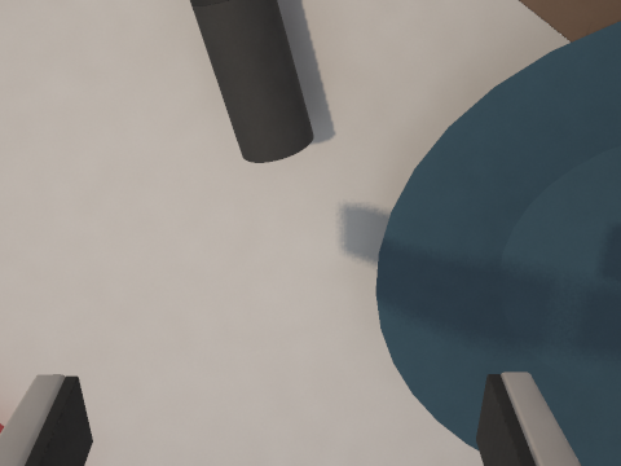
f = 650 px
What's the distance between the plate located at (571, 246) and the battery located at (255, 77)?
~10.3 cm.

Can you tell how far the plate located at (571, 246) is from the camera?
~19.1 cm.

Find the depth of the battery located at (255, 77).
~16.2 cm.

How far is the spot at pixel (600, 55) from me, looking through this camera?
~14.9 cm.

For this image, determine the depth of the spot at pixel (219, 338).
~24.4 cm.

